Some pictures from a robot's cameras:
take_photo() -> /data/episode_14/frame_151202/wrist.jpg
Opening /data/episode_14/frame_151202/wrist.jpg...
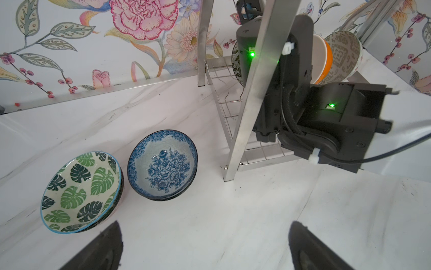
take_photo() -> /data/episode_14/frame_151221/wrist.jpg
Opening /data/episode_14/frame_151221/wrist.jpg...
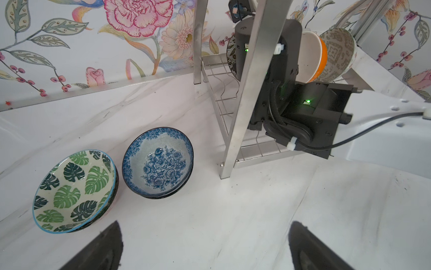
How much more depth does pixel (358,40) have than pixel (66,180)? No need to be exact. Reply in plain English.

The extra depth of pixel (358,40) over pixel (66,180) is 16in.

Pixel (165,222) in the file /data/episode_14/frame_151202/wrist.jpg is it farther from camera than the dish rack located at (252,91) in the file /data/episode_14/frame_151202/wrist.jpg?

yes

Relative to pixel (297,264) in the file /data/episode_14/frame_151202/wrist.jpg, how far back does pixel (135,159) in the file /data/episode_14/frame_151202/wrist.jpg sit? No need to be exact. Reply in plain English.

The range offset of pixel (135,159) in the file /data/episode_14/frame_151202/wrist.jpg beyond pixel (297,264) in the file /data/episode_14/frame_151202/wrist.jpg is 8in.

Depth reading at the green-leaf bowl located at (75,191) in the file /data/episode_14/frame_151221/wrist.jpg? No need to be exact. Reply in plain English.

Relative to the camera, the green-leaf bowl located at (75,191) in the file /data/episode_14/frame_151221/wrist.jpg sits at a depth of 11in.

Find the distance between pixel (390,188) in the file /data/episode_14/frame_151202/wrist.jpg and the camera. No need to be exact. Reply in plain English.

Seen from the camera, pixel (390,188) in the file /data/episode_14/frame_151202/wrist.jpg lies at a depth of 14in.

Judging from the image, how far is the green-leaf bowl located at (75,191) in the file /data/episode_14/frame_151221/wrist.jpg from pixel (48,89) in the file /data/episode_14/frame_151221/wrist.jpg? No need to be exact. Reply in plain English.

The distance of the green-leaf bowl located at (75,191) in the file /data/episode_14/frame_151221/wrist.jpg from pixel (48,89) in the file /data/episode_14/frame_151221/wrist.jpg is about 12in.

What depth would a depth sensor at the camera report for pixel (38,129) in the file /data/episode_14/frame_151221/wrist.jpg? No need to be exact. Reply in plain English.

From the lens, pixel (38,129) in the file /data/episode_14/frame_151221/wrist.jpg is about 14in away.

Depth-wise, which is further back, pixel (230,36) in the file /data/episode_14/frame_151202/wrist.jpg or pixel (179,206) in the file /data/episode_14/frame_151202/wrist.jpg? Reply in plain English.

When pixel (230,36) in the file /data/episode_14/frame_151202/wrist.jpg and pixel (179,206) in the file /data/episode_14/frame_151202/wrist.jpg are compared by camera distance, the farther is pixel (230,36) in the file /data/episode_14/frame_151202/wrist.jpg.

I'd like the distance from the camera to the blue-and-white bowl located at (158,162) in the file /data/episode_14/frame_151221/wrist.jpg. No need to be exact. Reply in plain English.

The blue-and-white bowl located at (158,162) in the file /data/episode_14/frame_151221/wrist.jpg is at a depth of 13in.

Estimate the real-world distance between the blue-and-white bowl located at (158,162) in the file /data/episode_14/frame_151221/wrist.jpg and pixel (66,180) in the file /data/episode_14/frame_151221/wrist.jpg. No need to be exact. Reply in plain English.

Going straight from the blue-and-white bowl located at (158,162) in the file /data/episode_14/frame_151221/wrist.jpg to pixel (66,180) in the file /data/episode_14/frame_151221/wrist.jpg covers 6in.

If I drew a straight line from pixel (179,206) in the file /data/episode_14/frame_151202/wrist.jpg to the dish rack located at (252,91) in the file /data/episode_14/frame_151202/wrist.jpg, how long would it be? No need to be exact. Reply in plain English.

Measured point to point, pixel (179,206) in the file /data/episode_14/frame_151202/wrist.jpg and the dish rack located at (252,91) in the file /data/episode_14/frame_151202/wrist.jpg are 10in apart.

